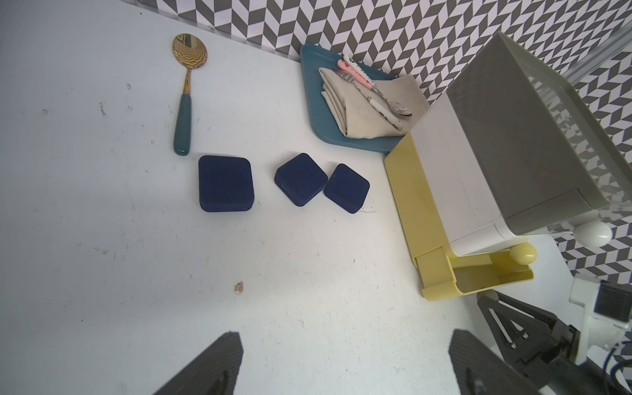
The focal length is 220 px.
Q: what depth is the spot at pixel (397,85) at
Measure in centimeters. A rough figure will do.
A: Around 50 cm.
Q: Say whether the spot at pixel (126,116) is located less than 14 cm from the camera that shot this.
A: no
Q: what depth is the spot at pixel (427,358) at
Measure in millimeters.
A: Looks like 302 mm.
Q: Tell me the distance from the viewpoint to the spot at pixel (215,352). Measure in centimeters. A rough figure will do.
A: Its depth is about 8 cm.
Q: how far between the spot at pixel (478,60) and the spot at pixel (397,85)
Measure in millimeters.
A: About 267 mm, straight-line.
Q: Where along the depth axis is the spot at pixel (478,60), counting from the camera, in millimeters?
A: It's about 256 mm away.
